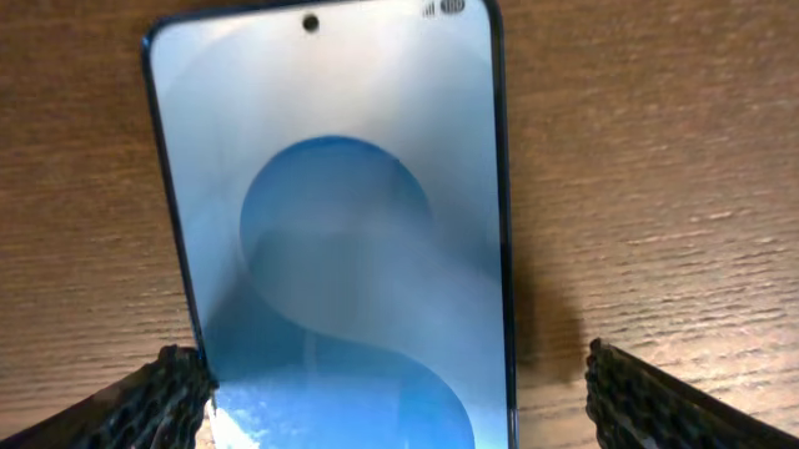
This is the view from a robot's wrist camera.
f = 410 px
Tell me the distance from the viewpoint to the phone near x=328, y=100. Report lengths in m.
Around 0.084 meters.
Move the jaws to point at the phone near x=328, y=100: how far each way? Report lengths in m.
Adjust 0.014 meters to the left and 0.059 meters up.
